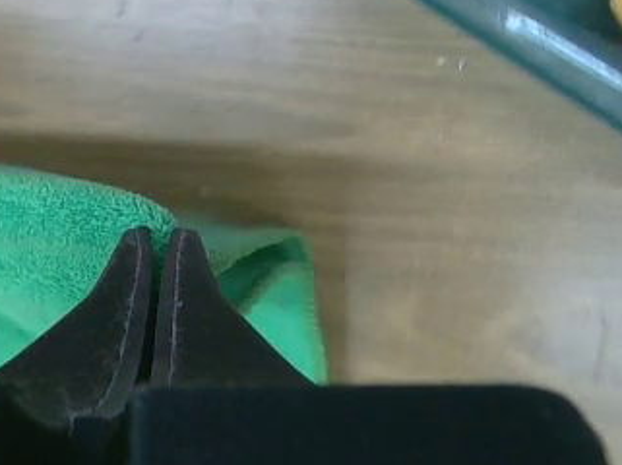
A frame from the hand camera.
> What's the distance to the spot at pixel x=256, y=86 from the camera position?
Around 27.7cm.
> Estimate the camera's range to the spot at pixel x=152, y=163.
Around 29.1cm.
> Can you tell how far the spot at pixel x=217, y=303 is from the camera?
Around 10.6cm.
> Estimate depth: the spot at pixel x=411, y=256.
Around 28.3cm.
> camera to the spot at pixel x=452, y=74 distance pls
Around 26.5cm.
